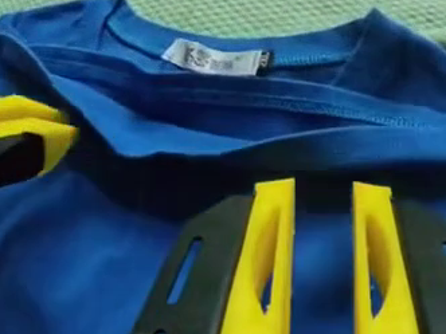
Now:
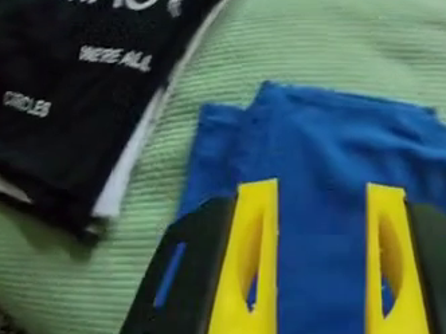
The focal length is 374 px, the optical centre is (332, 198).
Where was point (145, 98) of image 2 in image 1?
out of view
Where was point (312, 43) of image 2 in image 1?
out of view
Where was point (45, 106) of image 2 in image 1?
out of view
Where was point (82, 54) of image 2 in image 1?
out of view
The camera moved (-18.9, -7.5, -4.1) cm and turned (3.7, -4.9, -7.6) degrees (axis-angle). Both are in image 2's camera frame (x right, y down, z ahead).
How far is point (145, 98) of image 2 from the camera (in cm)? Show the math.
Same point in image 1: out of view, so can't triangulate
Depth by eye ≈ 26.2 cm
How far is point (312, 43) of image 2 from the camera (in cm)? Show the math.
Same point in image 1: out of view, so can't triangulate
Depth by eye ≈ 30.0 cm
